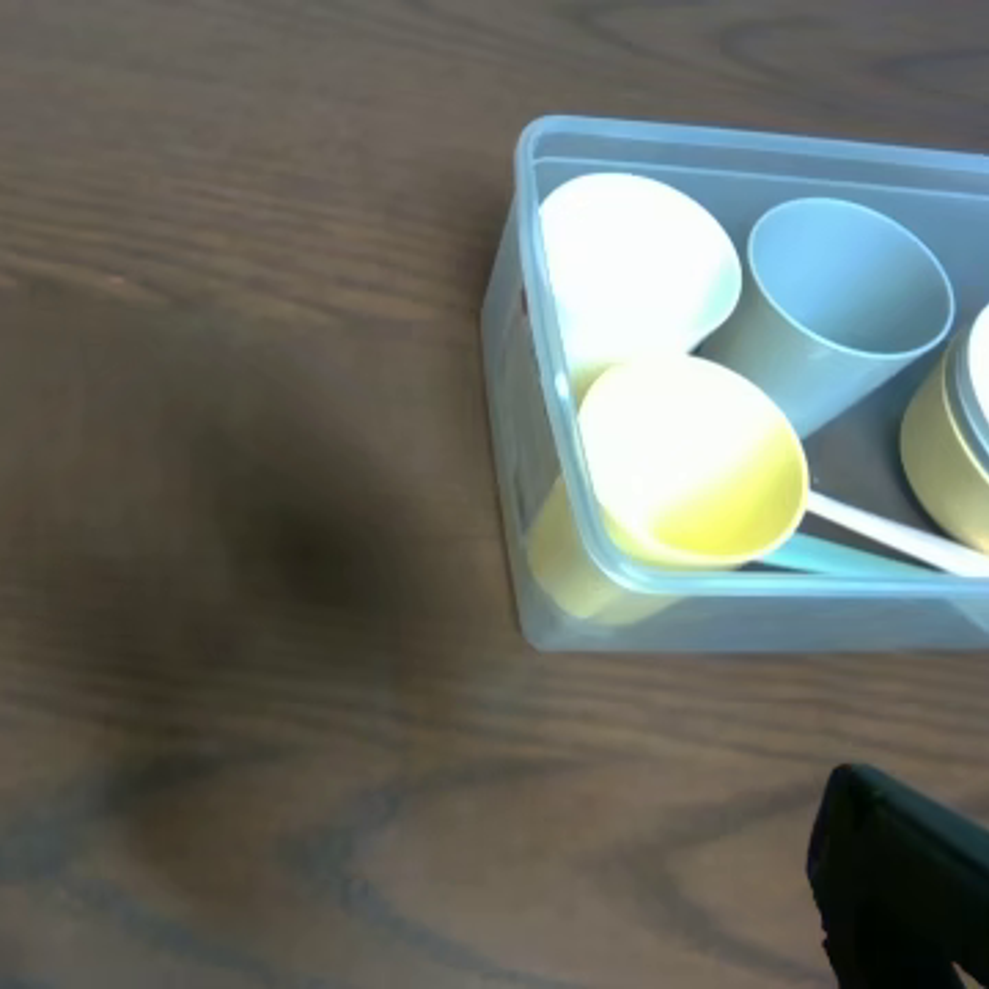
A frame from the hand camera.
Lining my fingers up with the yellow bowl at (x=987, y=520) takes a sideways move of 23.9 cm to the right.
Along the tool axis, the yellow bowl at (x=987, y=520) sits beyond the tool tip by 24.8 cm.
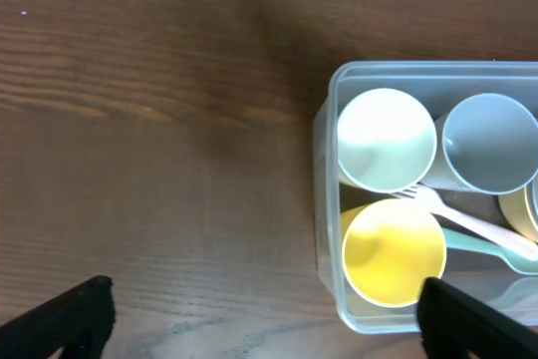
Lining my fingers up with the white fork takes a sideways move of 23.0 cm to the right.
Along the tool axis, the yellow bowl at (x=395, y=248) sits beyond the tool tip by 13.9 cm.
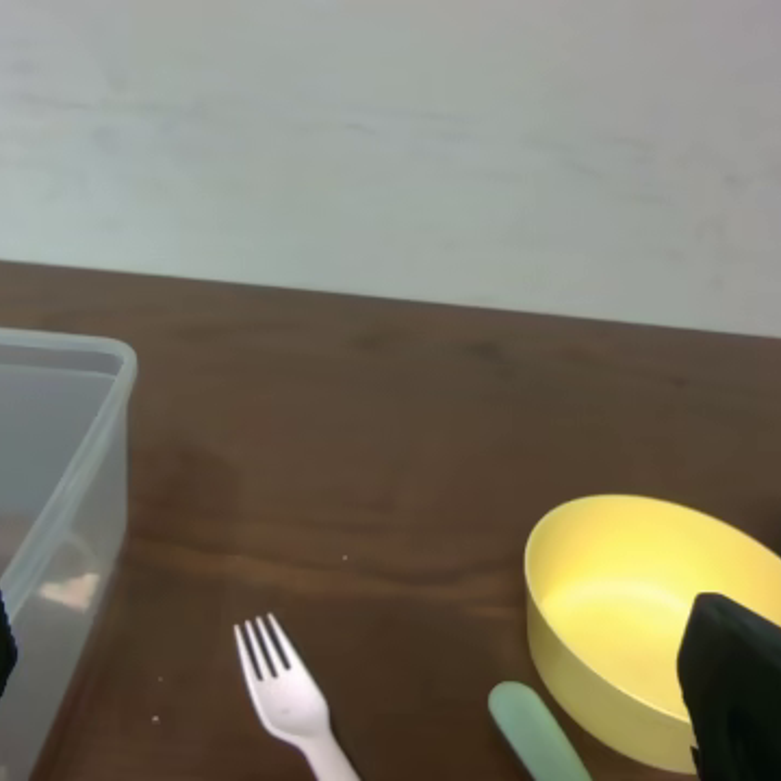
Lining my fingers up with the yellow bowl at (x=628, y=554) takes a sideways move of 13.8 cm to the right.
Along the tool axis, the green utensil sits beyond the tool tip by 11.3 cm.
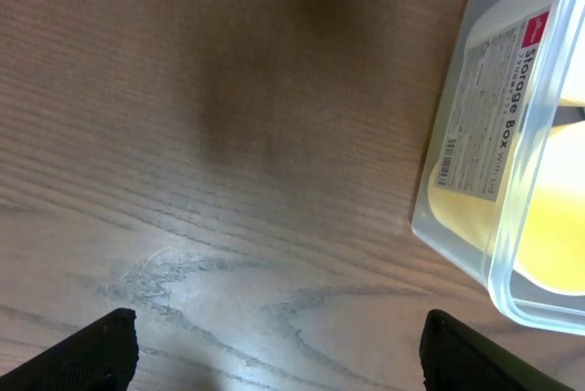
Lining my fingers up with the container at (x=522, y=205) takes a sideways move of 9.3 cm to the right.
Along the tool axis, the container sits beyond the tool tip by 5.3 cm.
